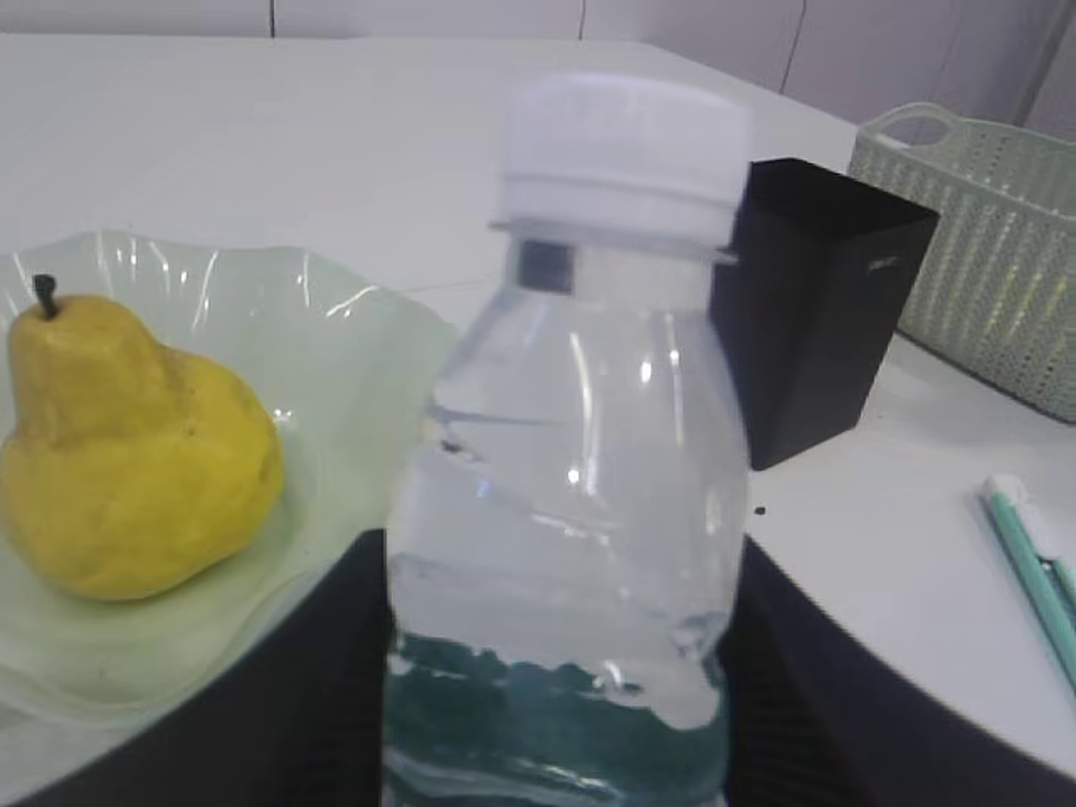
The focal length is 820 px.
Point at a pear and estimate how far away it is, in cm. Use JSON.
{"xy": [143, 461], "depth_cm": 21.5}
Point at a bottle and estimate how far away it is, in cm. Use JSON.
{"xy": [565, 522], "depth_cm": 9.3}
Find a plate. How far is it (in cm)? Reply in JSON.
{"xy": [338, 353], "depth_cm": 30.4}
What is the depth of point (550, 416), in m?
0.095
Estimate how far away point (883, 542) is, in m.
0.292
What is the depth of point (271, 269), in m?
0.328
